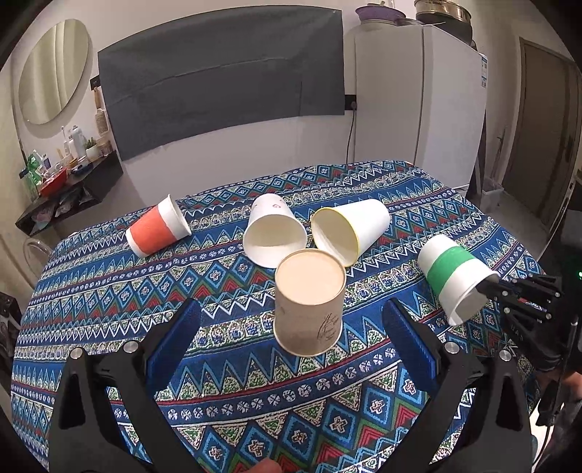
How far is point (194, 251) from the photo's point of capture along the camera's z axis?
309mm

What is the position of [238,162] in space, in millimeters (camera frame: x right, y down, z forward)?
(-255, -370, 1050)

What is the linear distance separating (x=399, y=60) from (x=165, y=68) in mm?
977

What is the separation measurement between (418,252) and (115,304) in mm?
436

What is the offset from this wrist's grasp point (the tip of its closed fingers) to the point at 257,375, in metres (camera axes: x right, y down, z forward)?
(-0.030, 0.093, 0.047)

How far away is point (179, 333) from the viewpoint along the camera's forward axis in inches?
3.30

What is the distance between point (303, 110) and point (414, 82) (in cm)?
55.2

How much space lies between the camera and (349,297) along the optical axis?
23.9 cm

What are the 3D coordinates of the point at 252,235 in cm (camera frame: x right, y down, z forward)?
(-4.4, -0.2, 25.7)

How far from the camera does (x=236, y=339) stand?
0.207 meters

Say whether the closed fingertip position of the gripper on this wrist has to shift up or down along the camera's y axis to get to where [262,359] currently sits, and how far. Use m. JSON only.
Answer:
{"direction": "down", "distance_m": 0.082}

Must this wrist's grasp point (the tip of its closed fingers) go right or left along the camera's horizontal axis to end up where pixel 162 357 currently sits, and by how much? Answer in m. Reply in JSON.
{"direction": "left", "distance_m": 0.048}

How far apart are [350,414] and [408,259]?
209 mm

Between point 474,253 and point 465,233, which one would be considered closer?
point 474,253

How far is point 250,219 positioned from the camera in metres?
0.256

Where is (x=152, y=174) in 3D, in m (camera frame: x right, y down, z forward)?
(-0.687, -0.314, 0.940)

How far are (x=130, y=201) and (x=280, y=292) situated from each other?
1.213m

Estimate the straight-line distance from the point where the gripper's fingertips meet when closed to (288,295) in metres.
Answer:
0.016

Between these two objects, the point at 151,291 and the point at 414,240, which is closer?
the point at 151,291

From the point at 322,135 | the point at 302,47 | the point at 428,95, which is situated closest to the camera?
the point at 428,95

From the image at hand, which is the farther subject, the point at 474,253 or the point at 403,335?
the point at 474,253

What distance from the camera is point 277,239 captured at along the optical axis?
0.280 metres

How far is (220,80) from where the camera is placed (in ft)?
2.535

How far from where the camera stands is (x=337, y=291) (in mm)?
147

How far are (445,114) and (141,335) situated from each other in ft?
3.432

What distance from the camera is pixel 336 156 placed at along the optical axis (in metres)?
1.179

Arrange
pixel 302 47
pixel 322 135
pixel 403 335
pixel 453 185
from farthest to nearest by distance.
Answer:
pixel 322 135
pixel 453 185
pixel 302 47
pixel 403 335
